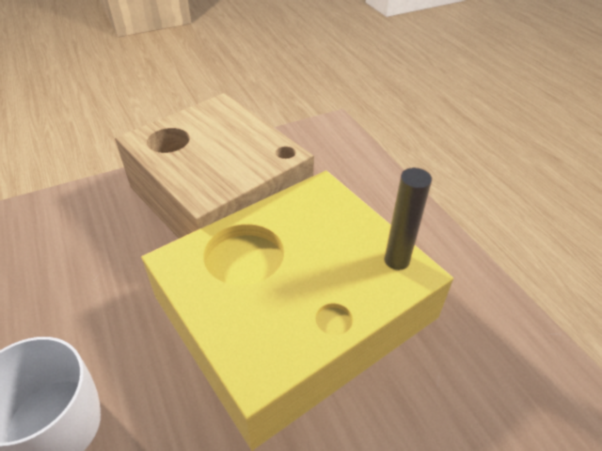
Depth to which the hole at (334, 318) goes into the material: 4mm
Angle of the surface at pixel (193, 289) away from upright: 90°
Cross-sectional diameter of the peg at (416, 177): 15mm
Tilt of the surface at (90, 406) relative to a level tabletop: 86°
